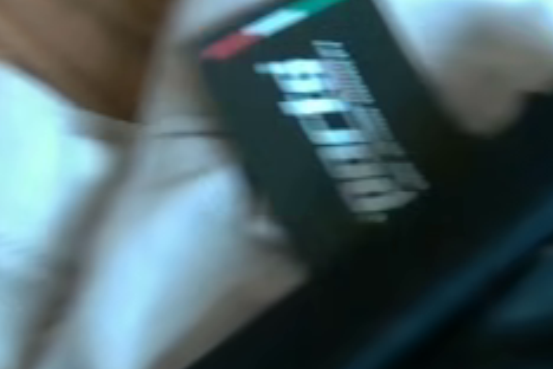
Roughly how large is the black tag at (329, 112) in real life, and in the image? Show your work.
True size ≈ 4.0 cm
Endpoints: (260, 11), (396, 210)
Apparent size = √((396 − 260)² + (210 − 11)²) = 241 px
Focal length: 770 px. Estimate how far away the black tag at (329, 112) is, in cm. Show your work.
Distance = focal length × true size ÷ apparent size = 770 × 4.0 ÷ 241 = 12.8 cm
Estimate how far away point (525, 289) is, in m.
0.116
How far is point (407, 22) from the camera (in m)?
0.133
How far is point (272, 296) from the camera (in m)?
0.120
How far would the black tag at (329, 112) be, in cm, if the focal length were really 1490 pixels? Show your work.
Distance = focal length × true size ÷ apparent size = 1490 × 4.0 ÷ 241 = 24.7 cm
